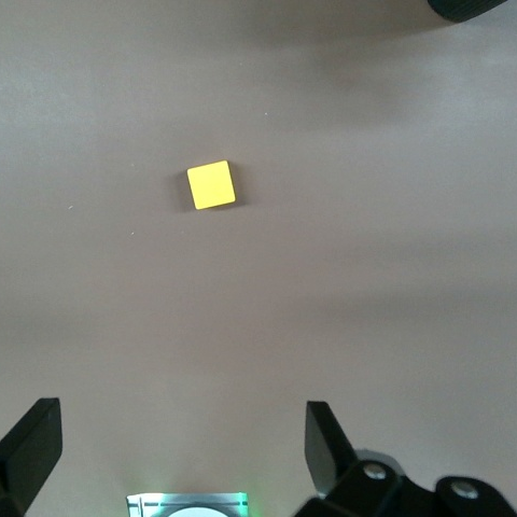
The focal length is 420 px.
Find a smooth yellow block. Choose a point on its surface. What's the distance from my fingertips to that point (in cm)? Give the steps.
Where the fingertips would meet: pixel (187, 411), depth: about 16.4 cm
Smooth yellow block: pixel (210, 180), depth: about 49.5 cm
Ahead = object depth - fingertip depth = 49.5 - 16.4 = 33.1 cm
Right of the fingertips: about 0.6 cm
Down from the fingertips: about -15.4 cm
Straight-line distance = sqrt(ahead^2 + right^2 + down^2) = sqrt(33.1^2 + 0.6^2 + (-15.4)^2) = 36.5 cm
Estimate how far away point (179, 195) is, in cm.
55.1
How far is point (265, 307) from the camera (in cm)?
58.6
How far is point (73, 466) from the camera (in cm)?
66.4
